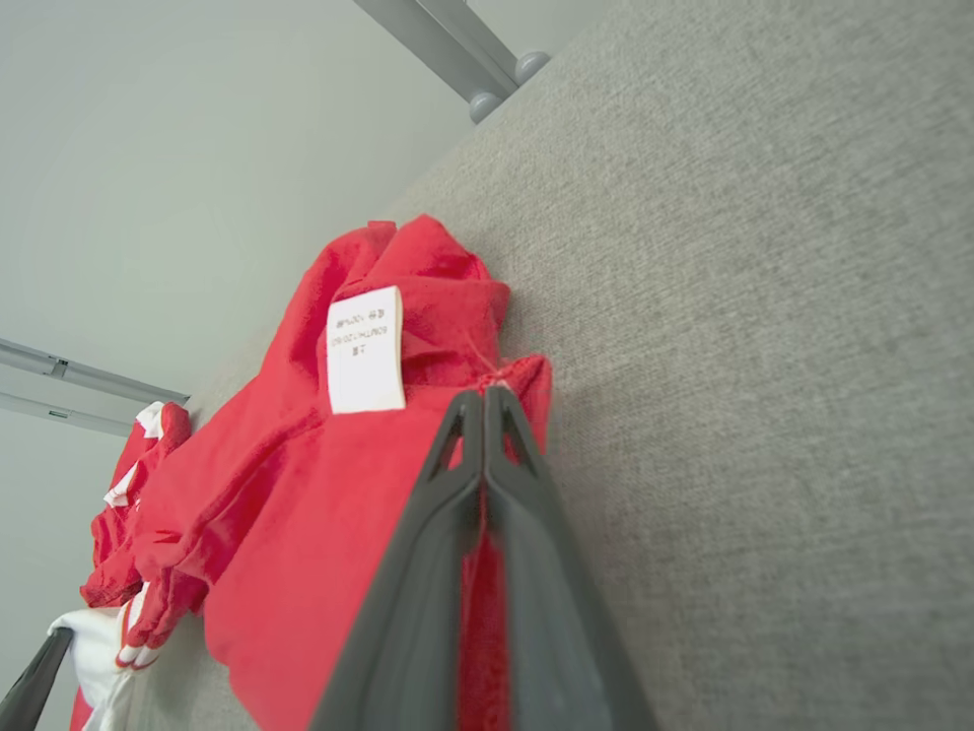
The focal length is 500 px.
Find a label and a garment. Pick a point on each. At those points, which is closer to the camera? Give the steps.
Label: pixel (363, 326), depth: about 13.4 cm
Garment: pixel (277, 493), depth: about 16.8 cm
Depths: 13.4 < 16.8
Closer to the camera: label
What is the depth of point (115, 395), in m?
1.09
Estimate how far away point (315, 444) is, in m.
0.16
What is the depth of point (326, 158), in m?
0.65
